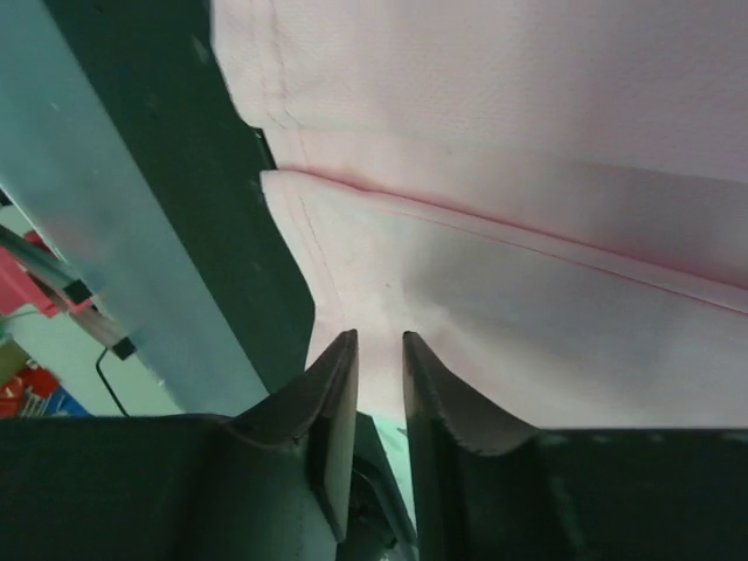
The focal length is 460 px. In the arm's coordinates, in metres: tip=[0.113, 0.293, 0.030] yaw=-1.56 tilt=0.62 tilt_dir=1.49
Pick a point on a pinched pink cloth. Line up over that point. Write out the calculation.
Pinched pink cloth: at (510, 180)
Going straight down, the gripper lands at: (414, 303)
Gap right in the image ≈ 0.024 m
Gap up in the image ≈ 0.058 m
Image right, in the arm's axes = (cos(yaw), sin(yaw)) = (cos(-1.56), sin(-1.56)) = (0.011, -1.000)
Image up, in the arm's axes = (-sin(yaw), cos(yaw)) = (1.000, 0.011)
Move = gap right × image right + gap up × image up = 0.024 × (0.011, -1.000) + 0.058 × (1.000, 0.011) = (0.058, -0.023) m
New position = tip + move = (0.113, 0.293) + (0.058, -0.023) = (0.171, 0.270) m
Distance to move = √(0.058² + (-0.023)²) = 0.062 m
Lined up before moving (within 0.02 m)? 0.062 ≥ 0.02, so no
